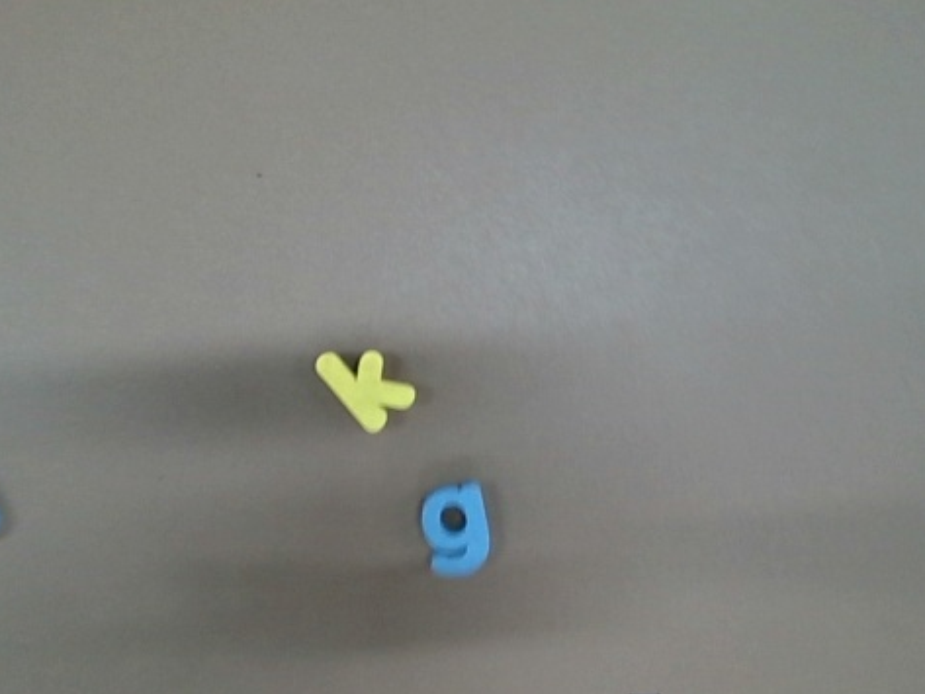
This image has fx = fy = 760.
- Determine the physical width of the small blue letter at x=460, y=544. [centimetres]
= 2.4
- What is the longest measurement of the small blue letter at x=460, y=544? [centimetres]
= 3.5
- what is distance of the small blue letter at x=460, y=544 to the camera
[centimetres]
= 28.0
